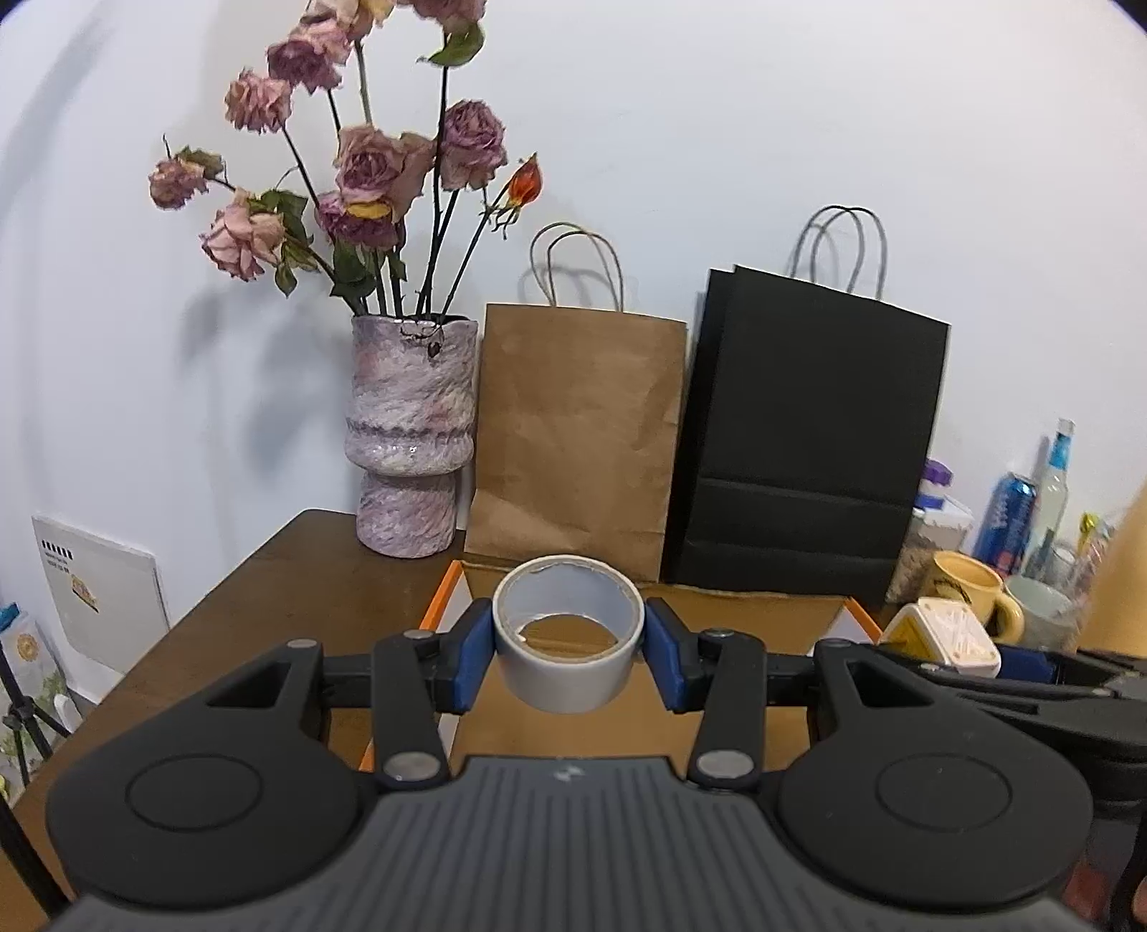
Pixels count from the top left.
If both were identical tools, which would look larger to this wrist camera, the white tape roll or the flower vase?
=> the white tape roll
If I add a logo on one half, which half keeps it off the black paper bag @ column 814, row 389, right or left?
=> left
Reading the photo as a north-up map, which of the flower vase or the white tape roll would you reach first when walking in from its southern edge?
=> the white tape roll
